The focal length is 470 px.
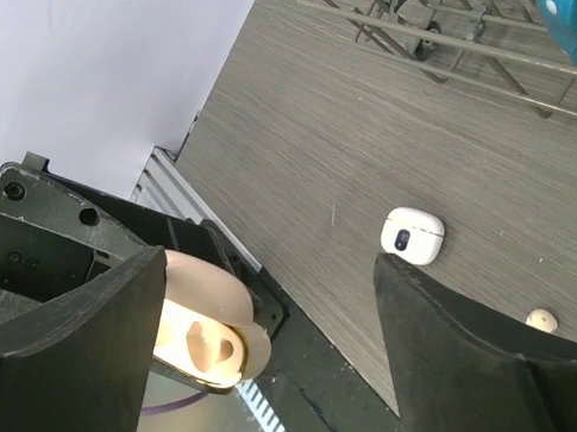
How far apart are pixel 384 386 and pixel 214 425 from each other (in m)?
0.238

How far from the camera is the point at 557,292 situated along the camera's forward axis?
329 millimetres

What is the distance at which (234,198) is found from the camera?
0.594 m

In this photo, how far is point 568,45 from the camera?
0.229 metres

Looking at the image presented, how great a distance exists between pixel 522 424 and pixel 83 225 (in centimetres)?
17.6

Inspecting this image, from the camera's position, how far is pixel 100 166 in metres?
0.722

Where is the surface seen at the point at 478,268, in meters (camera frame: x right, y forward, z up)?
(0.149, 0.369, -0.041)

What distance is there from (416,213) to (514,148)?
0.090 m

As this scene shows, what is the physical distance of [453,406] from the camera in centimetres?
8.6

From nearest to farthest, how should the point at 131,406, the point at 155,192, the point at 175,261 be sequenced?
the point at 131,406
the point at 175,261
the point at 155,192

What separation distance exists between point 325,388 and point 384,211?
0.177 m

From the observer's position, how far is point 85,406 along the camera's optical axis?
8.8 centimetres

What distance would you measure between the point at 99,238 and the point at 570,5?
222mm

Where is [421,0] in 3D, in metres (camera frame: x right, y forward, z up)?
(0.111, 0.385, 0.180)

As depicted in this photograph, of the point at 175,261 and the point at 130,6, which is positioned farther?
the point at 130,6

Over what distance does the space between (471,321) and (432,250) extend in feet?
1.007

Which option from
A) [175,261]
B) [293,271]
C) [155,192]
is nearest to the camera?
[175,261]

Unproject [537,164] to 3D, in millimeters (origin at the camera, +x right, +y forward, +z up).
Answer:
(187, 353, 39)

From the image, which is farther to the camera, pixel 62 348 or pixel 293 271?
pixel 293 271

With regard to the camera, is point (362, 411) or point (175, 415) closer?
point (362, 411)

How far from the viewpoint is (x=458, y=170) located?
394mm

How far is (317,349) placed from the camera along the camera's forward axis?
0.461m

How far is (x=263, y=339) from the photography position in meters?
0.170
